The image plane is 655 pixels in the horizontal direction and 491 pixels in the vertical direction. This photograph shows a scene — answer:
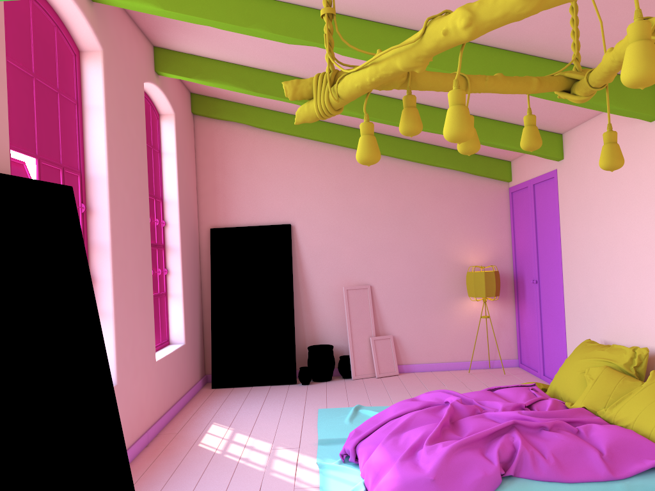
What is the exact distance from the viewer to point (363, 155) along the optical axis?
89.2 inches

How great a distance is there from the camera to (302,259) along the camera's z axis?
8.13 metres

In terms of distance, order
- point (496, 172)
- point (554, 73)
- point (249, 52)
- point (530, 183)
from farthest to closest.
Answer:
point (496, 172) > point (530, 183) > point (249, 52) > point (554, 73)

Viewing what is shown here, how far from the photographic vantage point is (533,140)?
2.70 meters

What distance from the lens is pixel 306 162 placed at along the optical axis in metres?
8.16

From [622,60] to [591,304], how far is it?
420 centimetres

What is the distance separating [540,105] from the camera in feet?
18.2

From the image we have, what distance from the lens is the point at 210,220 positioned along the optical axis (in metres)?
8.14

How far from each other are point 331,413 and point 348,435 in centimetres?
130

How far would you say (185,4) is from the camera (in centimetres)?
446

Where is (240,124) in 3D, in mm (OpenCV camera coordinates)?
(-1246, -1837, 8156)

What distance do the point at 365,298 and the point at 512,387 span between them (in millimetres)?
3057

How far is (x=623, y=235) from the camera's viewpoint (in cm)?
511

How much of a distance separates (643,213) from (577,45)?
262 cm

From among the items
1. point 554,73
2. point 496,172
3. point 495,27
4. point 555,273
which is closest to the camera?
point 495,27

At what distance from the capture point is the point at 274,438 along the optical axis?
5.35 meters

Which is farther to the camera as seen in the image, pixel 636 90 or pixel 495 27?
pixel 636 90

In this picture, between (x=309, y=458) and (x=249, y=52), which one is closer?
(x=309, y=458)

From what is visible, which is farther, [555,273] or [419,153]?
[419,153]

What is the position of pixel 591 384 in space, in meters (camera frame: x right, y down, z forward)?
(2.13, 1.07, 4.56)

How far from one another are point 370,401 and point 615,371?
279 centimetres

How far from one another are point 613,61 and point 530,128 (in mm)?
557

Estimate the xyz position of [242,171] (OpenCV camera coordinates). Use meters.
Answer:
(-1.23, -1.16, 8.15)
